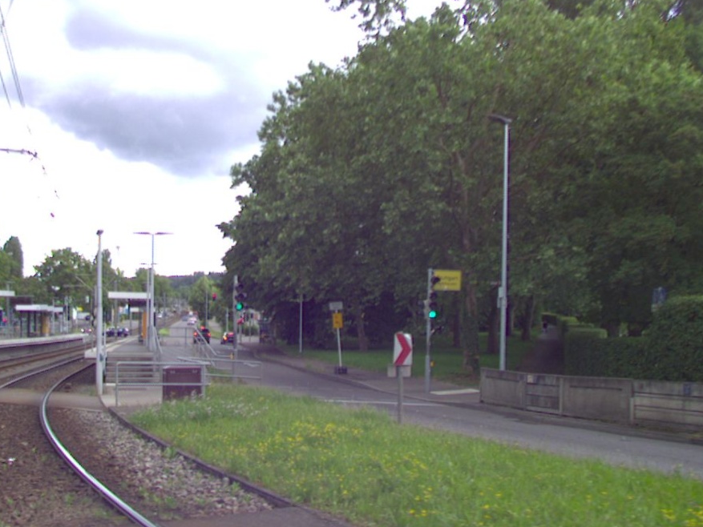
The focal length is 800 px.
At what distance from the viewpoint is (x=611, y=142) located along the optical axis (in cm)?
2730

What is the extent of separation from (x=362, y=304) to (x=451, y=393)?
3602cm

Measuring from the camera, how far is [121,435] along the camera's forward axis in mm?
11285

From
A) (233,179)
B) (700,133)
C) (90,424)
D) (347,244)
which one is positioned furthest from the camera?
(233,179)

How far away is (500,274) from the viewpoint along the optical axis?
2872 centimetres

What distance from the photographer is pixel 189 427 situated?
11.2 metres

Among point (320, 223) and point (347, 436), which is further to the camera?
point (320, 223)

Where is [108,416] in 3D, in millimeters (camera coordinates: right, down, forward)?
(-4178, 2545, 13189)

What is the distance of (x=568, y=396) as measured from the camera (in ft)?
59.0

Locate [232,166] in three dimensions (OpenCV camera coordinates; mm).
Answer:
(-8310, -6487, 55267)

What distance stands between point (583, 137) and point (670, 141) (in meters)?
3.07

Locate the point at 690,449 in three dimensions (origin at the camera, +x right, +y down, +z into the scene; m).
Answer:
(5.52, 3.03, 14.14)

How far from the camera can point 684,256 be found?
90.0 ft

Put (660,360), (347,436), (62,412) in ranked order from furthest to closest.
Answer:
1. (660,360)
2. (62,412)
3. (347,436)

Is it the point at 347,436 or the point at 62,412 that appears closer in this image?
the point at 347,436

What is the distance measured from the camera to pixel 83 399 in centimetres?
1832

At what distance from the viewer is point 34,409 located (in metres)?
15.4

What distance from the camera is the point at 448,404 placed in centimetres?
2189

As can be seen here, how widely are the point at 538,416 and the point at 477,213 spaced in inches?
511

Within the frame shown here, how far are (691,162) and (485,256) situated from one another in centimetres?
796

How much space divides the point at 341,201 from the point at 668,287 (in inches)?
575

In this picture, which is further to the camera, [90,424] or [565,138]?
[565,138]

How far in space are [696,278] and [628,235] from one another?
7.24 ft
